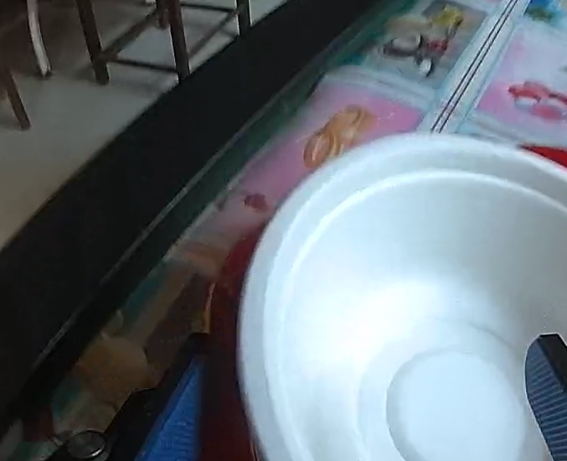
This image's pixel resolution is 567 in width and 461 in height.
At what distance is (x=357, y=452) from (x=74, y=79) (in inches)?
69.59

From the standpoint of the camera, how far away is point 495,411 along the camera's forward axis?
0.143 m

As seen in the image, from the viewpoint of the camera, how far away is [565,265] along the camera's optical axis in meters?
0.153

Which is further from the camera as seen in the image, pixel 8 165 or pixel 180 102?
pixel 8 165

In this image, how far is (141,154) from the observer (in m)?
0.267

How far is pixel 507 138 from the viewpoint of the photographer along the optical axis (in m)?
0.261

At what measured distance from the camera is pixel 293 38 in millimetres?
332

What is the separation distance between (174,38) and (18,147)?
0.590 metres

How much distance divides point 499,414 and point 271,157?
16.6 centimetres

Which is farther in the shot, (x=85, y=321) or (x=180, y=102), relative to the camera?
(x=180, y=102)

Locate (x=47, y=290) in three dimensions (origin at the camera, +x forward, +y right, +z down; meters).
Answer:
(0.217, -0.108, 0.028)

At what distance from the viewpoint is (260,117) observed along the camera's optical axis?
27.5 cm

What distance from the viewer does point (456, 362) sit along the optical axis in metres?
0.152

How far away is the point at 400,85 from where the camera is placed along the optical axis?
0.291 meters

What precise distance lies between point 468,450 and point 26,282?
0.647 ft

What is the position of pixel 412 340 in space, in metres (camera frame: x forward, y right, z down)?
(0.153, 0.039, 0.034)

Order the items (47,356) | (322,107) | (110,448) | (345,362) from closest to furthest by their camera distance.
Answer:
(110,448), (345,362), (47,356), (322,107)

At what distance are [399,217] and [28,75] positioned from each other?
1.889m

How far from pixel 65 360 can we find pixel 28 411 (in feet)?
0.089

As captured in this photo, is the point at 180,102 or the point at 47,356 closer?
the point at 47,356

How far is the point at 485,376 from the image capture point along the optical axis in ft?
0.490

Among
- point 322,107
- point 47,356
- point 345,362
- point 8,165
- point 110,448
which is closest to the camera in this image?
point 110,448

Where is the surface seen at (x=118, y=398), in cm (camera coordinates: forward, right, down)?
(18.5, -6.5, 6.4)
